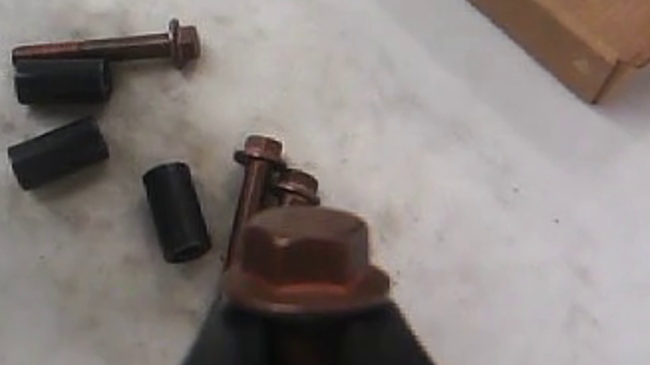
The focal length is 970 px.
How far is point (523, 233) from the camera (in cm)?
36.8
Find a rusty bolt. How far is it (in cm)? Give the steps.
Position in the image: (301, 262)
Opposite edges: (235, 261), (370, 261)
Apparent size = 370 - 235 = 135 px
Actual size ~ 1.6 cm
Distance = focal length * actual size / apparent size = 970 * 1.6 / 135 = 11.5 cm
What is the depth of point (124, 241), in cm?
36.6
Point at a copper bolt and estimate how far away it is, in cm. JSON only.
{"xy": [257, 155], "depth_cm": 36.3}
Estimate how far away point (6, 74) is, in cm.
39.4
